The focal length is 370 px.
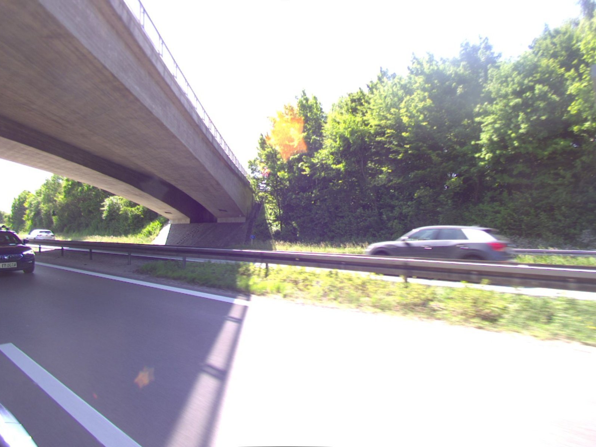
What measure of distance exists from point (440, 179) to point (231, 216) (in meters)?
27.0

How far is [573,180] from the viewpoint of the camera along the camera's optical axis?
23943mm

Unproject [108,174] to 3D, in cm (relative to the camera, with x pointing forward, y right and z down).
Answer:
(3145, -1632, -411)

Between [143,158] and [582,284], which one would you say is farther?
[143,158]

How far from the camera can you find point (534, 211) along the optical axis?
2504 centimetres

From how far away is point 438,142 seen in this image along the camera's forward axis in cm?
2749

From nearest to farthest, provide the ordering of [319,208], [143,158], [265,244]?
[143,158] → [319,208] → [265,244]

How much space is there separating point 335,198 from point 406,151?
9371mm

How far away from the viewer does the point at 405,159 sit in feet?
114

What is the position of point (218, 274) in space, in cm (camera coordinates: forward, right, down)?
(993, -215, 133)

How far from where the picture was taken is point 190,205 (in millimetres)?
56123

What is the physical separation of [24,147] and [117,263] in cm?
1150

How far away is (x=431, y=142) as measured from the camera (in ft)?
92.5

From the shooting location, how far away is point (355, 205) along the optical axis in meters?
34.8

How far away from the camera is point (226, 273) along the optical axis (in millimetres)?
9990

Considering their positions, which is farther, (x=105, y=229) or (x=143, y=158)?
(x=105, y=229)

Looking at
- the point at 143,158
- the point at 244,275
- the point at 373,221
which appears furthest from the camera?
the point at 373,221

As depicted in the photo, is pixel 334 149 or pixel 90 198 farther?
pixel 90 198

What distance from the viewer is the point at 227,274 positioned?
9933 mm

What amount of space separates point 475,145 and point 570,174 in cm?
593

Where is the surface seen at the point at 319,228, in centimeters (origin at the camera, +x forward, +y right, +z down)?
(3578, 207, 42)

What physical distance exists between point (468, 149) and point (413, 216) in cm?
637

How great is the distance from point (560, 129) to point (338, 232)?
1775 centimetres
